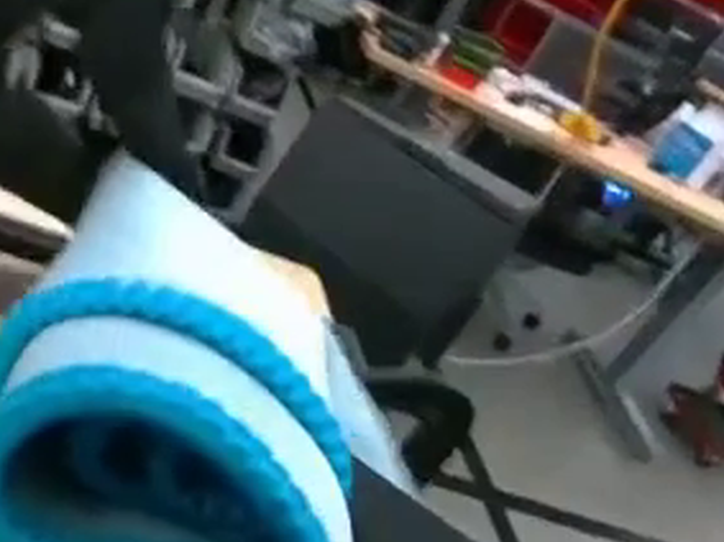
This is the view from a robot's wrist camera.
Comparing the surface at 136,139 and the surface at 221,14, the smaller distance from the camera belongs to the surface at 136,139.
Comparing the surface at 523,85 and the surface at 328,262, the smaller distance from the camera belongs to the surface at 328,262.
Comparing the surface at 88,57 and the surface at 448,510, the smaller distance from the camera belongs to the surface at 88,57.
